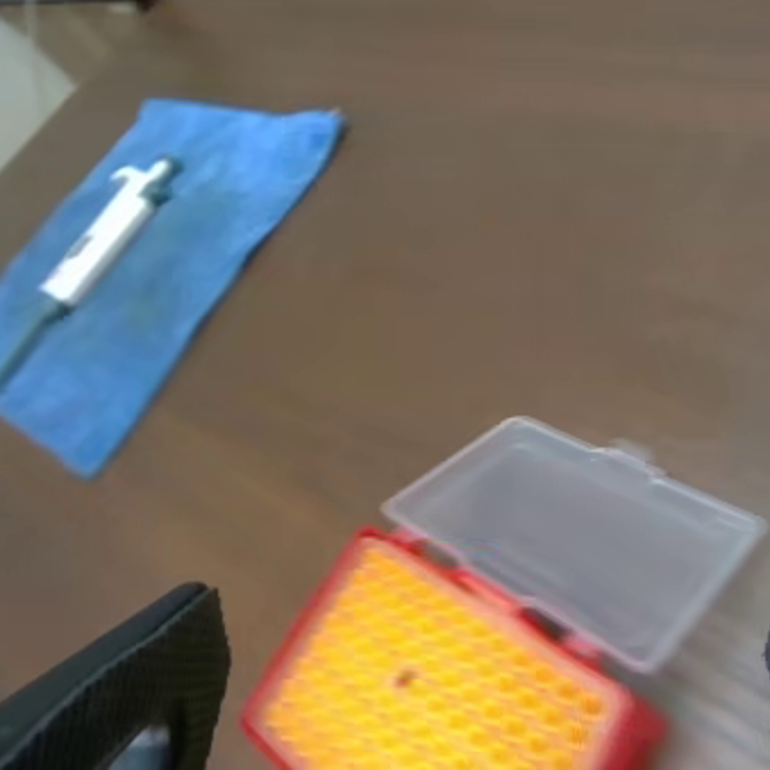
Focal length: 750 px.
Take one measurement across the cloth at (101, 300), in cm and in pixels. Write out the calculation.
True span ~ 30.7 cm
Endpoints: (11, 421), (244, 110)
Span in pixels = sqrt((244 - 11)**2 + (421 - 110)**2) = 389 px
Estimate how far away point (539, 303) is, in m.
0.395
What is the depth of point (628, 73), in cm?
46.0
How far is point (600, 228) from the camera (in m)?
0.405
